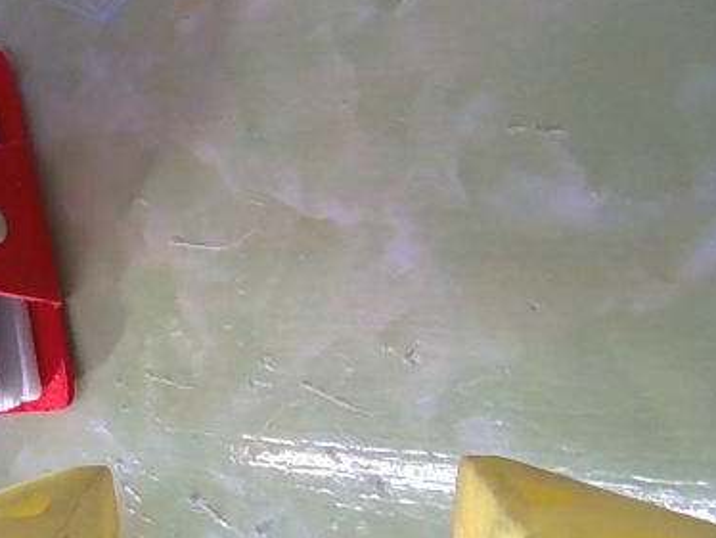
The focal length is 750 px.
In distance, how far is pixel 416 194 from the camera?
162 millimetres

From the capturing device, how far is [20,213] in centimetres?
19.5

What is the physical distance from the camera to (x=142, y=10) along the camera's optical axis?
0.184 metres

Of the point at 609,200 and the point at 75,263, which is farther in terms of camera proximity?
the point at 75,263

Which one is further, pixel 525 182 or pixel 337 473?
pixel 337 473

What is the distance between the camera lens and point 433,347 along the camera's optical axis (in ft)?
0.542

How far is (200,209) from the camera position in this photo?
185 millimetres

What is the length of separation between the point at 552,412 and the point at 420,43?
80 mm

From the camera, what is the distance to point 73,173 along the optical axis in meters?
0.201

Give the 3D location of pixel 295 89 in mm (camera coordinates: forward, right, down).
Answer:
(170, -14, -42)

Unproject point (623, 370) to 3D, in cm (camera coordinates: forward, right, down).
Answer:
(15.0, 5.0, 1.9)

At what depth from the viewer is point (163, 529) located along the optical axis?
0.672 feet

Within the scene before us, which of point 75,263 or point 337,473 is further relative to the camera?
point 75,263

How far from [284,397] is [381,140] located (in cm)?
6.6

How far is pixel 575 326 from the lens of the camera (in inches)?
6.00

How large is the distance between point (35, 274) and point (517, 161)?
0.130 m

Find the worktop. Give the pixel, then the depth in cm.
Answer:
(458,129), 15.6 cm

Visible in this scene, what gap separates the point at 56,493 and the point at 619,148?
114mm
